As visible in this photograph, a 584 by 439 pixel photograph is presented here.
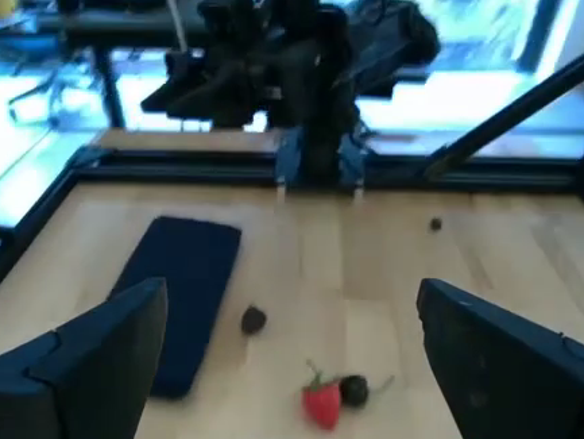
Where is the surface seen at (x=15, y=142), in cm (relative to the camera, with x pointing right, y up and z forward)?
(-156.3, 43.6, 233.6)

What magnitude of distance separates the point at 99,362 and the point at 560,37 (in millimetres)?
3165

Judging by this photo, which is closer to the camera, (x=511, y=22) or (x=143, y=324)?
(x=143, y=324)

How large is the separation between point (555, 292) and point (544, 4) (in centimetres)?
283.3

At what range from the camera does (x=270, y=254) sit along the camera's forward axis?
1.674 feet

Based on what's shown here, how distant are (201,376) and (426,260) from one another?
28.3cm

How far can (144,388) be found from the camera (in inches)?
3.46

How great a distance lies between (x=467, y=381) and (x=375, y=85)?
0.590 m

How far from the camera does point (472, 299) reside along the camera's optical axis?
3.71 inches

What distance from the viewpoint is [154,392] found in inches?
13.99

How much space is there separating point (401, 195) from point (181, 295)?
13.27 inches

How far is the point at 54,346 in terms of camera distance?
67 mm

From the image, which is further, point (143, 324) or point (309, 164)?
point (309, 164)

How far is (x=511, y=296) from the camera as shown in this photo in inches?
18.60

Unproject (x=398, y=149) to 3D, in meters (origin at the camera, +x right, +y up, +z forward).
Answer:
(0.154, 0.103, 0.656)

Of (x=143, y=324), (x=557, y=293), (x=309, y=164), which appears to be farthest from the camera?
(x=309, y=164)

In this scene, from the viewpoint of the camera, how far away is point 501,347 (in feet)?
0.255

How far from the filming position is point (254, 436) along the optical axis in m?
0.340

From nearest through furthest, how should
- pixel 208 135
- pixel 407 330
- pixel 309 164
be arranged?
pixel 407 330 → pixel 309 164 → pixel 208 135

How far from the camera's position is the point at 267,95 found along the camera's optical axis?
1.341ft

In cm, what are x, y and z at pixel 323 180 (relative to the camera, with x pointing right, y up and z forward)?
(4.1, 5.4, 60.5)

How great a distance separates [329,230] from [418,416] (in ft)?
0.801

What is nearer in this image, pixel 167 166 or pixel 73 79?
pixel 167 166
